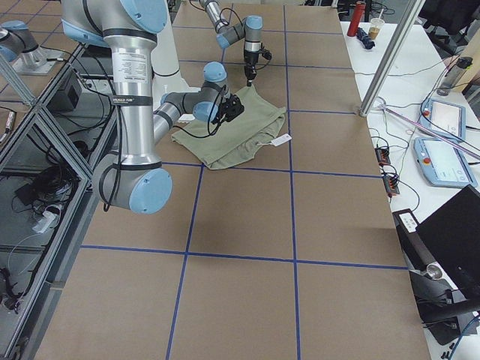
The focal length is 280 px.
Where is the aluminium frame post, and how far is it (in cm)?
(409, 16), 102.7 cm
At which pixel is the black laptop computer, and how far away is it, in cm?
(453, 230), 86.0 cm
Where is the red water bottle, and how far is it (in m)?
(358, 13), 1.945 m
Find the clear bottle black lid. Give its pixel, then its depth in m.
(454, 73), 1.625 m
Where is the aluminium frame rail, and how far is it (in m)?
(36, 104), 1.543 m
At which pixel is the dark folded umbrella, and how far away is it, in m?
(361, 34), 2.038 m
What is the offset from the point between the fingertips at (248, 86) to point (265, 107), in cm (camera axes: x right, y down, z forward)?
9.0, 12.6, -4.3
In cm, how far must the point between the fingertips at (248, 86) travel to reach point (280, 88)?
19.2
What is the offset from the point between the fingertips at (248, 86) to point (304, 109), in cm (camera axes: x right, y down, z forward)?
29.4, 13.4, -4.3
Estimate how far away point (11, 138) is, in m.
1.39
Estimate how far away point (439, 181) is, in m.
1.29
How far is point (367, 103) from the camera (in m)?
1.36
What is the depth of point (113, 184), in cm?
67.3
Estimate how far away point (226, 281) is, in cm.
96.4
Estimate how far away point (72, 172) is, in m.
1.97
